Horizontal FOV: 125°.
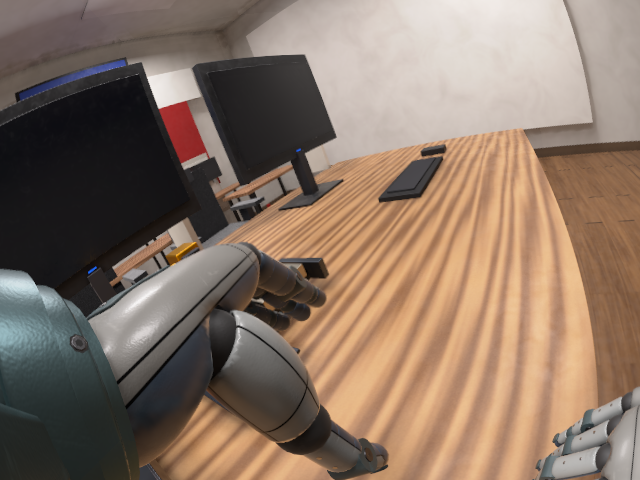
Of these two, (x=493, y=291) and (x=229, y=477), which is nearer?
(x=229, y=477)

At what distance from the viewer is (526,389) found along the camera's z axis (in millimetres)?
244

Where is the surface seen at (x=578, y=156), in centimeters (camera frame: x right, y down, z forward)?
(298.4, -96.4, 234.9)

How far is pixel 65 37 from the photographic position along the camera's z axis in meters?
1.81

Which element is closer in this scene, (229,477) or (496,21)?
(229,477)

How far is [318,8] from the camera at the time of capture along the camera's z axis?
298.5cm

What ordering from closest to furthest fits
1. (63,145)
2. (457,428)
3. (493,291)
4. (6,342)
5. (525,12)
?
(6,342) → (457,428) → (493,291) → (63,145) → (525,12)

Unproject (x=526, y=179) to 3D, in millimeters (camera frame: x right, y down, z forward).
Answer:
(612, -179, 706)

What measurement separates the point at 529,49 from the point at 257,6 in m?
3.87

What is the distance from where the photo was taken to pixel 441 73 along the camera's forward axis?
2.76 meters

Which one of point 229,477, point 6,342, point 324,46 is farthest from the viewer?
point 324,46

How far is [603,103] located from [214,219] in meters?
4.27

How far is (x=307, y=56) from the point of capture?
3466 mm

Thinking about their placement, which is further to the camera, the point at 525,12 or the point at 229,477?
the point at 525,12

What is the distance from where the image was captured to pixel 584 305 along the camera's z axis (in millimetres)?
289

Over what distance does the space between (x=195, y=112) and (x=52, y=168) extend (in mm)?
3775

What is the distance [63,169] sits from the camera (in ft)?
1.88

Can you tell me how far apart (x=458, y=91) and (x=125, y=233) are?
3391 millimetres

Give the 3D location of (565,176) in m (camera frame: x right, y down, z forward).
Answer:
(2.389, -0.618, 2.098)

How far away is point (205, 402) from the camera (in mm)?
408

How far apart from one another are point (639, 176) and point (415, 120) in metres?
2.65

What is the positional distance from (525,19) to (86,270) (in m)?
3.88

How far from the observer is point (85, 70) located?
7.459ft
